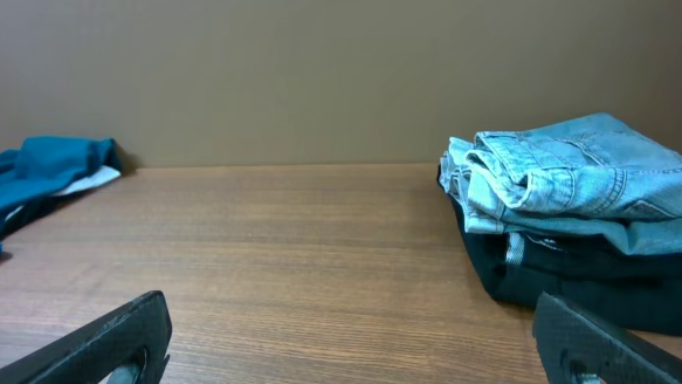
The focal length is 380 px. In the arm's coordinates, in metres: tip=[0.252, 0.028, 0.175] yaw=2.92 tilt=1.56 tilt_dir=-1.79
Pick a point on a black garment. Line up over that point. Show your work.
Black garment: at (659, 292)
Where the gripper would land: below the picture
Gap right in the picture ≈ 0.233 m
Gap up in the picture ≈ 0.173 m
Picture right, in the arm's axes = (cos(yaw), sin(yaw)) = (cos(2.92), sin(2.92)) = (-0.976, 0.220)
Picture up, in the arm's axes = (-sin(yaw), cos(yaw)) = (-0.220, -0.976)
Move = gap right × picture right + gap up × picture up = 0.233 × (-0.976, 0.220) + 0.173 × (-0.220, -0.976) = (-0.265, -0.118) m
New position = tip + move = (0.252, 0.028) + (-0.265, -0.118) = (-0.013, -0.090) m
Distance to move = √((-0.265)² + (-0.118)²) = 0.290 m
Lined up before moving (within 0.02 m)? 0.290 ≥ 0.02, so no
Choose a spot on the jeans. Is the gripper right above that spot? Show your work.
Jeans: at (576, 178)
Where the gripper would land: below the picture
Gap right in the picture ≈ 0.177 m
Gap up in the picture ≈ 0.224 m
Picture right, in the arm's axes = (cos(yaw), sin(yaw)) = (cos(2.92), sin(2.92)) = (-0.976, 0.220)
Picture up, in the arm's axes = (-sin(yaw), cos(yaw)) = (-0.220, -0.976)
Move = gap right × picture right + gap up × picture up = 0.177 × (-0.976, 0.220) + 0.224 × (-0.220, -0.976) = (-0.222, -0.180) m
New position = tip + move = (0.252, 0.028) + (-0.222, -0.180) = (0.030, -0.152) m
Distance to move = √((-0.222)² + (-0.180)²) = 0.286 m
Lined up (within 0.02 m)? 0.286 ≥ 0.02, so no
